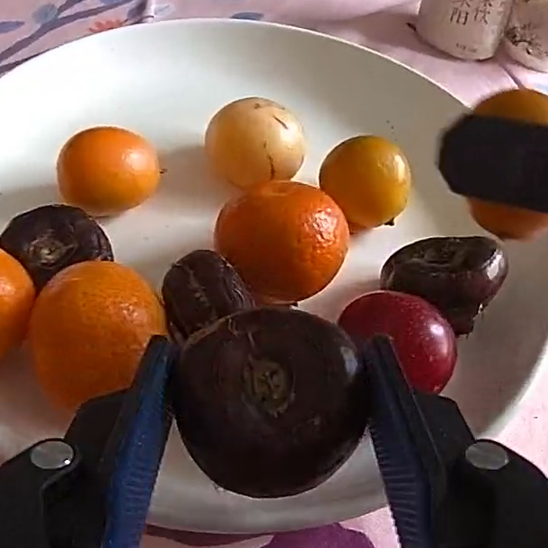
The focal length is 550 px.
> If the arm swaps the places of the dark passion fruit at <272, 393> and the small red fruit at <427, 352>, which way does the dark passion fruit at <272, 393> travel in the image, left or right? Format: JSON
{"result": "right"}
> Would cropping away the right half of this picture keep the part of the white plate at <157, 80> in view? Format: JSON
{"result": "yes"}
> Does moving the dark passion fruit at <272, 393> rightward, as the camera sees it, eat into the gap between it and the small red fruit at <427, 352>? Format: JSON
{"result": "yes"}
